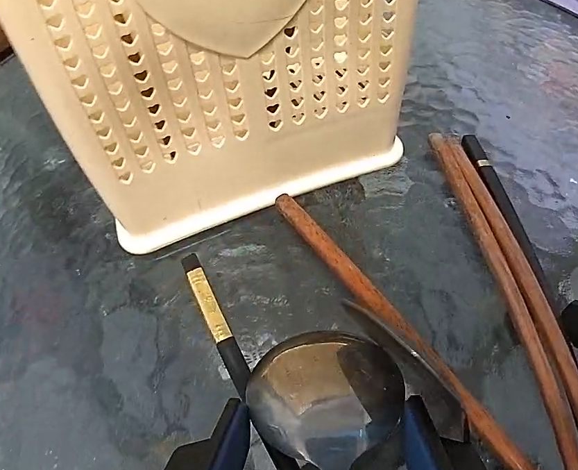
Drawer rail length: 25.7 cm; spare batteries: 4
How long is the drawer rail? 25.7 cm
Roughly how far is the spot at pixel x=512, y=228 from the point @ x=327, y=393 in the actual scene? roughly 103 mm
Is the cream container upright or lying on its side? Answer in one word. Upright
What's the straight distance from the cream holder @ x=216, y=59 over to the lone brown chopstick @ x=363, y=296? roughly 92 mm
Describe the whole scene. A cream container with a pattern of small holes is on a dark, textured grey surface. Brown and black sticks that look like chopsticks lie in front of it and to its right. At the bottom there is a shiny, rounded metallic object close to the camera, with black parts that look like a gripper around it.
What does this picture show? A cream plastic holder with rows of small holes sits on a dark grey surface, with several brown and black sticks lying nearby.
